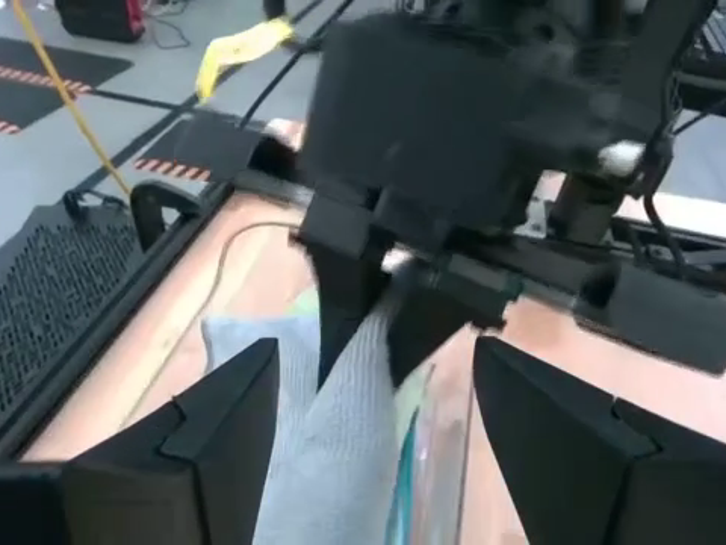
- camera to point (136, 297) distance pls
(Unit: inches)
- 15.5 inches from the camera.
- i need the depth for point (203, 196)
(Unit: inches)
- Looks like 19.3 inches.
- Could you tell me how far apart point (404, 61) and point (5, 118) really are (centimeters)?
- Best guess: 281.0 centimeters.
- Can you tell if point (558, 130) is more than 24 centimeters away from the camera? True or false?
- False.
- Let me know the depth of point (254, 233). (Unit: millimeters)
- About 485 millimeters from the camera.
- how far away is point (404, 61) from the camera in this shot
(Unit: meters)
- Roughly 0.103 meters.
